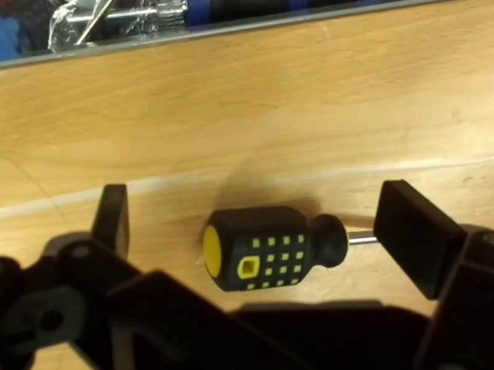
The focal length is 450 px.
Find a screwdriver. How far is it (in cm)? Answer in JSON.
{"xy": [262, 248], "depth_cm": 20.7}
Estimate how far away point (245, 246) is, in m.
0.20
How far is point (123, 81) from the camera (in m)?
0.21
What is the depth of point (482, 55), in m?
0.22
